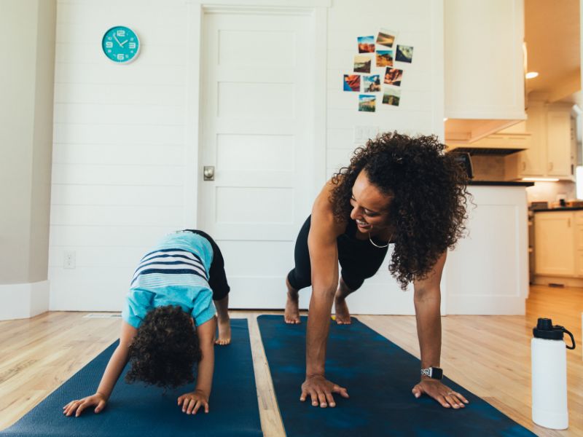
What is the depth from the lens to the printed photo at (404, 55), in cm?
312.1
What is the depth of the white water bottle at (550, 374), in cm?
119.8
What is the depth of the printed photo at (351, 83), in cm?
309.8
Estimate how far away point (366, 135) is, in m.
3.088
